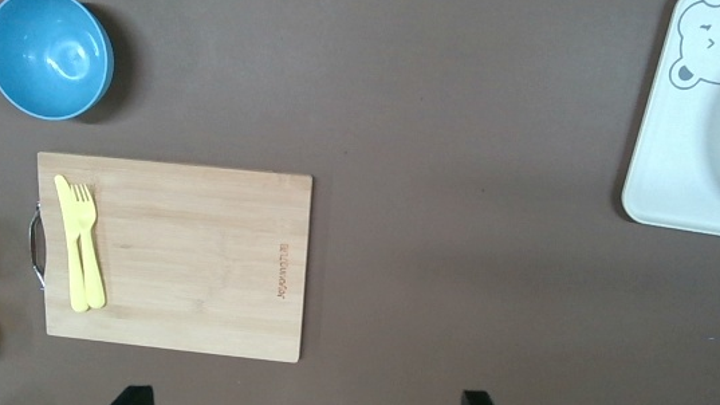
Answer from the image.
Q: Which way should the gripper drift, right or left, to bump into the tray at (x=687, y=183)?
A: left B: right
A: B: right
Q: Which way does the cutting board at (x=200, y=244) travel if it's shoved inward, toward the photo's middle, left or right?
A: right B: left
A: A: right
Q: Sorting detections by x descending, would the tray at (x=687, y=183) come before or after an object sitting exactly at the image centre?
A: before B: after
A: A: before
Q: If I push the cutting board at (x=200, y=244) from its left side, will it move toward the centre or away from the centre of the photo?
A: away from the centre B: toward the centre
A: B: toward the centre
